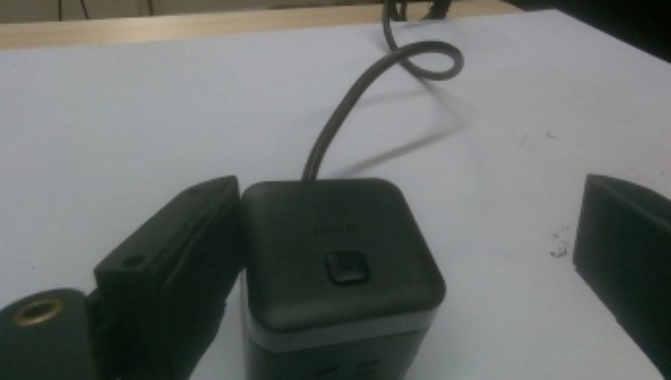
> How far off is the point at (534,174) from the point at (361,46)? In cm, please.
~19.9 cm
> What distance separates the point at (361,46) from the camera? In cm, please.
~39.1 cm
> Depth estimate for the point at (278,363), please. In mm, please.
~127 mm
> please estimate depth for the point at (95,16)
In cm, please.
~128.6 cm
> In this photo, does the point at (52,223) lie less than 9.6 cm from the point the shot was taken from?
No
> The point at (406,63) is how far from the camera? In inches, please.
~14.6 in
